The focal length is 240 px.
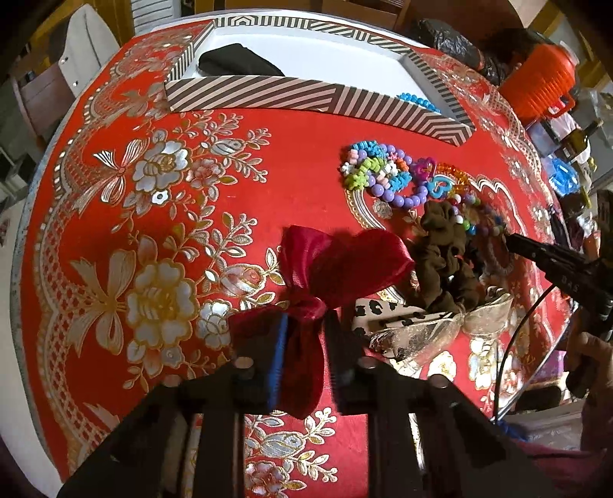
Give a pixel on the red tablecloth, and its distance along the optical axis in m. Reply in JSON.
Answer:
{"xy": [161, 214], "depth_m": 0.134}

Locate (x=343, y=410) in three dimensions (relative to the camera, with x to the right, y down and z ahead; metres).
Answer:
(0.012, 0.049, 0.064)

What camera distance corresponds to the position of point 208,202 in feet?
0.470

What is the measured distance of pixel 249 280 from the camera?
0.134 meters

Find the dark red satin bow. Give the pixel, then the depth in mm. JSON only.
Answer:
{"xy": [337, 264], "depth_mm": 129}

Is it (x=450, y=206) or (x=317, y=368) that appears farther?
(x=450, y=206)

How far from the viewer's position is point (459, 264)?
0.144 meters

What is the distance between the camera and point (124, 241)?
123 mm

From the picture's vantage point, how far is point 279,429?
111 mm

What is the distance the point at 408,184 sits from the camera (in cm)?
18.4

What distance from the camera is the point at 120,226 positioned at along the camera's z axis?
12.5cm

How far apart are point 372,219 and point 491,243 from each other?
141 millimetres

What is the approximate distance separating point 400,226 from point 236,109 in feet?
0.568

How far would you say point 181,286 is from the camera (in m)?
0.124

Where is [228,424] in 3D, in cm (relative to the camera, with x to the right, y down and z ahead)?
(-2.1, 4.5, 4.9)

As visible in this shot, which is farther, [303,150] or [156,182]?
[303,150]

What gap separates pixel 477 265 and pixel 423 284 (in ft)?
0.258

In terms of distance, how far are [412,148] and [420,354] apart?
0.193m

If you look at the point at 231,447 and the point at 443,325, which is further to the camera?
the point at 443,325
